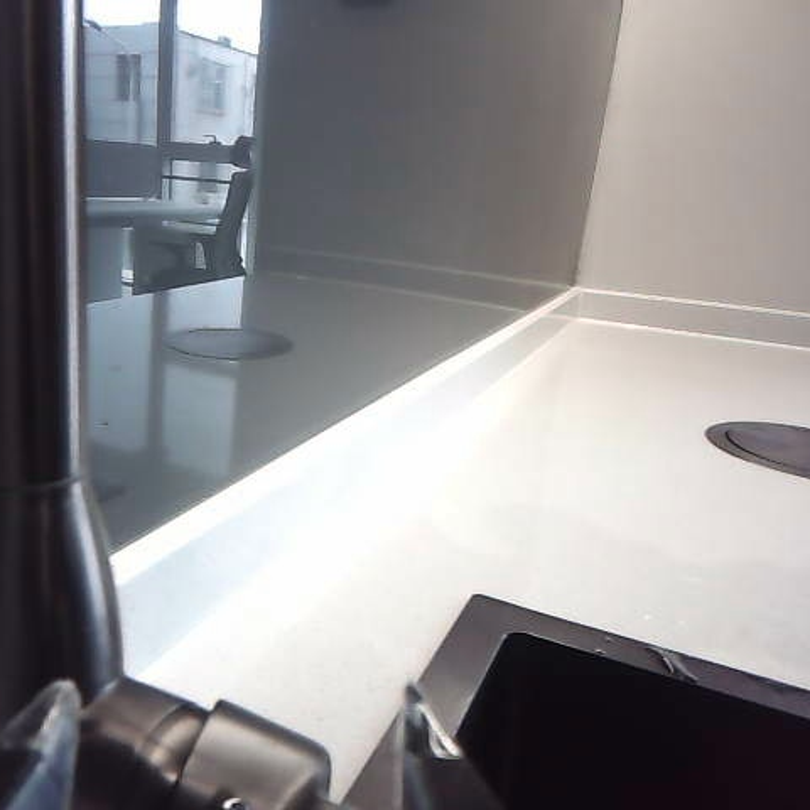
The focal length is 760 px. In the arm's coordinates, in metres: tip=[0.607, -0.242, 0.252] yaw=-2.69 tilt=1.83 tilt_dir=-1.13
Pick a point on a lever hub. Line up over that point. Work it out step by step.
Lever hub: pixel (186, 753)
Where the gripper would land: below the image
Error right in the image ≈ -0.020 m
Error up in the image ≈ 0.061 m
Image right, in the arm's axes = (cos(yaw), sin(yaw)) = (cos(-2.69), sin(-2.69)) = (-0.900, -0.436)
Image up, in the arm's axes = (-sin(yaw), cos(yaw)) = (0.436, -0.900)
Move = error right × image right + error up × image up = -0.020 × (-0.900, -0.436) + 0.061 × (0.436, -0.900) = (0.045, -0.046) m
New position = tip + move = (0.607, -0.242) + (0.045, -0.046) = (0.652, -0.288) m
Distance to move = √(0.045² + (-0.046)²) = 0.064 m
Lined up before the move (within 0.02 m)? 0.064 ≥ 0.02, so no
